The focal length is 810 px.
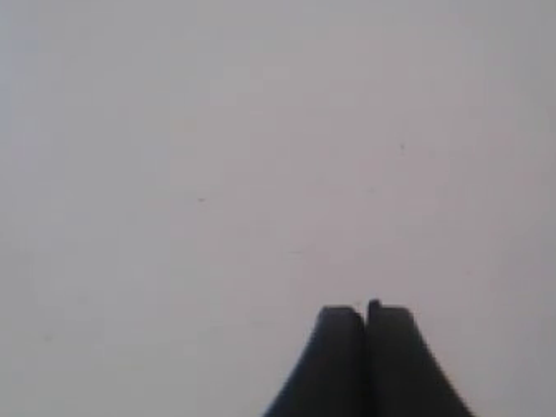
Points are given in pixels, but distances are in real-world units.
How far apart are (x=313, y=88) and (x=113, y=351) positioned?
157 millimetres

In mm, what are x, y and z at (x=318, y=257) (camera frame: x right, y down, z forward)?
(15, 18, 304)

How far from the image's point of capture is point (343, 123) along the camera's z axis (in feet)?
1.176

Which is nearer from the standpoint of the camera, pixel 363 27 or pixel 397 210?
pixel 397 210

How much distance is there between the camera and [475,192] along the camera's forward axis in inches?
12.57

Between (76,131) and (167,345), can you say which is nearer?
(167,345)

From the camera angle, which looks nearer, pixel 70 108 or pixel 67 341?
pixel 67 341

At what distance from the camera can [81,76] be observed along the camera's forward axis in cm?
40.2

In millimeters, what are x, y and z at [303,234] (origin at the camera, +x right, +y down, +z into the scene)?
(10, 10, 313)

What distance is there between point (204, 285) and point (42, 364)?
58 millimetres

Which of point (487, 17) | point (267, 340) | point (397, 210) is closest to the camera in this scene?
point (267, 340)

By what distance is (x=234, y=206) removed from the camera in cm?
32.8

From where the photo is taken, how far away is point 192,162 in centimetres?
35.0

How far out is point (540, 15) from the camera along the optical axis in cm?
40.4

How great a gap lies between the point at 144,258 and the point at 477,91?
0.166 metres

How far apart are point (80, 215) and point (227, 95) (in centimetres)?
9.1

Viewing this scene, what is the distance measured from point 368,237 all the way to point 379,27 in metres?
0.147

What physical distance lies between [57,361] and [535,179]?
0.623ft

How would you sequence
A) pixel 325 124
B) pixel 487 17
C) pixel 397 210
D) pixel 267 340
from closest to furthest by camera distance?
pixel 267 340
pixel 397 210
pixel 325 124
pixel 487 17

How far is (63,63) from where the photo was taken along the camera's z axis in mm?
412

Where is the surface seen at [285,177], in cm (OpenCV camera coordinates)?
(0.3, -1.3, 33.7)

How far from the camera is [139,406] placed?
0.880 feet

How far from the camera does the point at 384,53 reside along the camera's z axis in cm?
39.3
